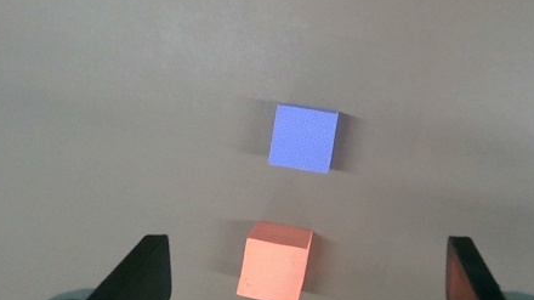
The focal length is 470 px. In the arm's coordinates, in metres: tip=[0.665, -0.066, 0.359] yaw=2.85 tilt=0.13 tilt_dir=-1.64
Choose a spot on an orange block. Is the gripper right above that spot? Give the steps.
Orange block: pixel (276, 247)
Spot straight below the gripper: (338, 152)
Offset right in the image ~ -0.062 m
Offset up in the image ~ -0.086 m
Image right, in the arm's axes = (cos(yaw), sin(yaw)) = (cos(2.85), sin(2.85)) = (-0.958, 0.287)
Image up, in the arm's axes = (-sin(yaw), cos(yaw)) = (-0.287, -0.958)
Move = offset right * image right + offset up * image up = -0.062 * (-0.958, 0.287) + (-0.086) * (-0.287, -0.958) = (0.084, 0.065) m
Goal = tip + move = (0.665, -0.066) + (0.084, 0.065) = (0.749, -0.001) m
Length of the move = sqrt(0.084**2 + 0.065**2) = 0.106 m
Lined up (within 0.02 m)? 0.106 >= 0.02, so no
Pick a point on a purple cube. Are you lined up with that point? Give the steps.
Purple cube: pixel (305, 131)
Spot straight below the gripper: (338, 152)
Offset right in the image ~ -0.031 m
Offset up in the image ~ 0.027 m
Image right, in the arm's axes = (cos(yaw), sin(yaw)) = (cos(2.85), sin(2.85)) = (-0.958, 0.287)
Image up, in the arm's axes = (-sin(yaw), cos(yaw)) = (-0.287, -0.958)
Move = offset right * image right + offset up * image up = -0.031 * (-0.958, 0.287) + 0.027 * (-0.287, -0.958) = (0.022, -0.035) m
Goal = tip + move = (0.665, -0.066) + (0.022, -0.035) = (0.687, -0.101) m
Length of the move = sqrt(0.022**2 + (-0.035)**2) = 0.041 m
Lined up (within 0.02 m)? 0.041 >= 0.02, so no
